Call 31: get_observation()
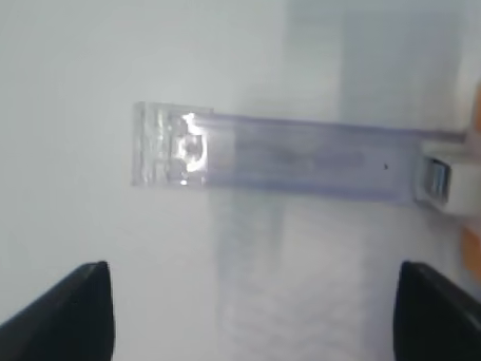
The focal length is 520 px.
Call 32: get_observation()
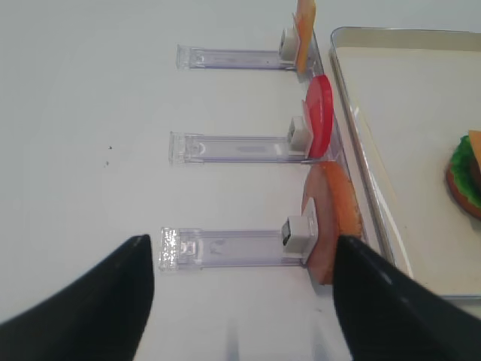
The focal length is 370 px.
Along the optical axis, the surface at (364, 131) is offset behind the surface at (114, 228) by nine centimetres.
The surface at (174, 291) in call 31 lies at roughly twenty-seven centimetres from the camera.
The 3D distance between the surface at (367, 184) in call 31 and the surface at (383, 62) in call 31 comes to six centimetres.
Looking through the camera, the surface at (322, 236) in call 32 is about twenty-eight centimetres away.
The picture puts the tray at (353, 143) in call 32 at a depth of forty-two centimetres.
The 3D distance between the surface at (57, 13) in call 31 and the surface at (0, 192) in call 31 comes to nine centimetres.
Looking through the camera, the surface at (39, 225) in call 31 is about twenty-six centimetres away.
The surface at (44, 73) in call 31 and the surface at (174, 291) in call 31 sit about twelve centimetres from each other.
